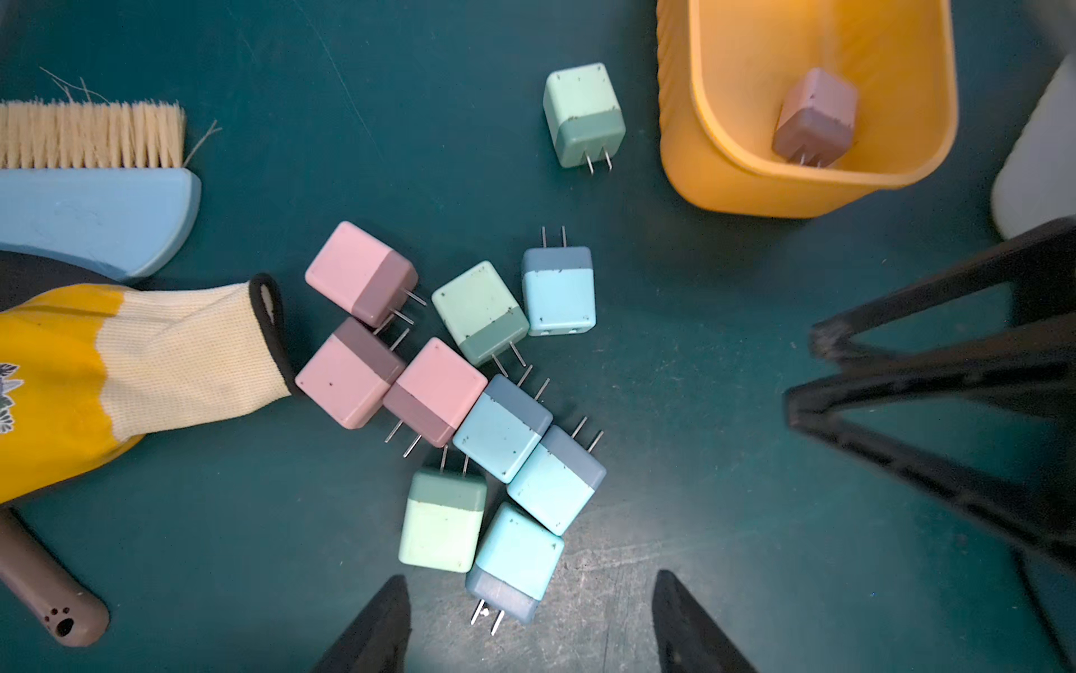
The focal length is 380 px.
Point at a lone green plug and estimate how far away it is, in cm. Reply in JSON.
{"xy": [581, 114], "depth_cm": 22.8}
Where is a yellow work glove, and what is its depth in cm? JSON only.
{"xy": [87, 373], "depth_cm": 17.7}
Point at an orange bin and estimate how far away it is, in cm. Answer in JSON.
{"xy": [698, 175], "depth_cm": 22.5}
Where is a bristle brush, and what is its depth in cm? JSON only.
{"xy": [87, 175], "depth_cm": 21.1}
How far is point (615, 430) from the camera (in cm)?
24.2
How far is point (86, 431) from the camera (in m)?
0.17
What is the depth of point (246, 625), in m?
0.21
